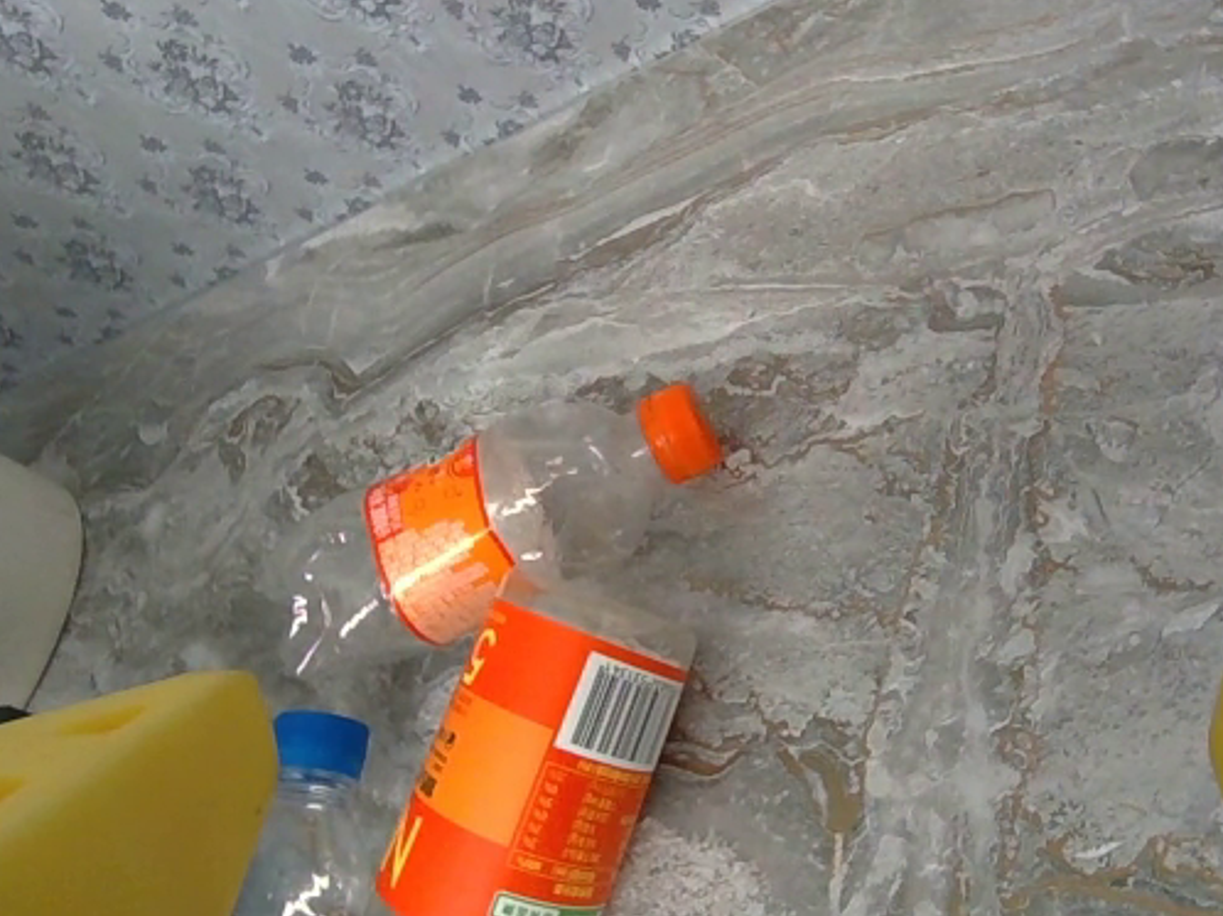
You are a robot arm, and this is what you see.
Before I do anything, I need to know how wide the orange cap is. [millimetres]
21 mm
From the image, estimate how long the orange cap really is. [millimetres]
31 mm
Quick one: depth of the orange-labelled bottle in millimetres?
230 mm
